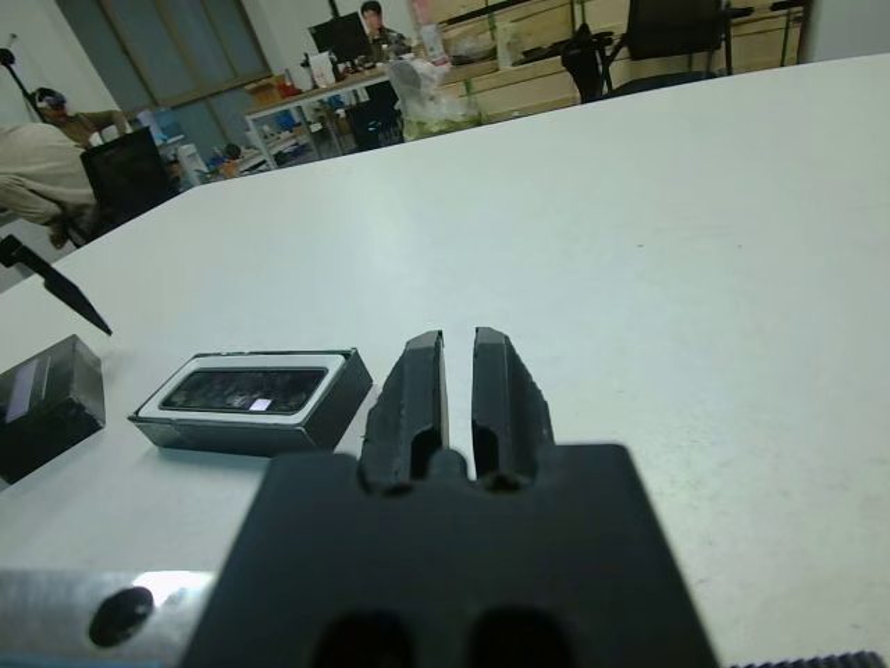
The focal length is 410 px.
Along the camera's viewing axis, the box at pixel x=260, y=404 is 0.181 metres out.
